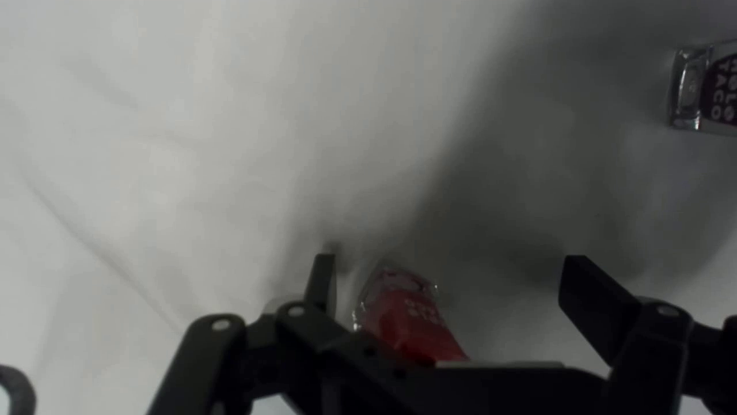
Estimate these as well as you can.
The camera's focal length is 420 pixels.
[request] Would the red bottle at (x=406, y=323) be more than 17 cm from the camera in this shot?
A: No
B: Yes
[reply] A
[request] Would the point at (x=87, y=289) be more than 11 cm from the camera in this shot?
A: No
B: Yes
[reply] B
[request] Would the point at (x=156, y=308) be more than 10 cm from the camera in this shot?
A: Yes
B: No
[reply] A
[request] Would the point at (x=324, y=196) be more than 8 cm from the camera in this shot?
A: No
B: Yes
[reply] B
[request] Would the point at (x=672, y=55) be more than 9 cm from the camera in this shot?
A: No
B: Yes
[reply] B
